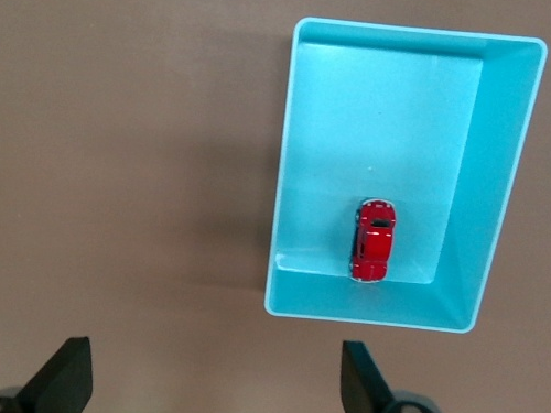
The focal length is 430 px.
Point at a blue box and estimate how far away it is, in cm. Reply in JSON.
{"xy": [512, 166], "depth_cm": 42.6}
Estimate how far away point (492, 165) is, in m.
0.461
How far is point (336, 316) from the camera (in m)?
0.485
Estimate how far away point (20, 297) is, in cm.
61.0
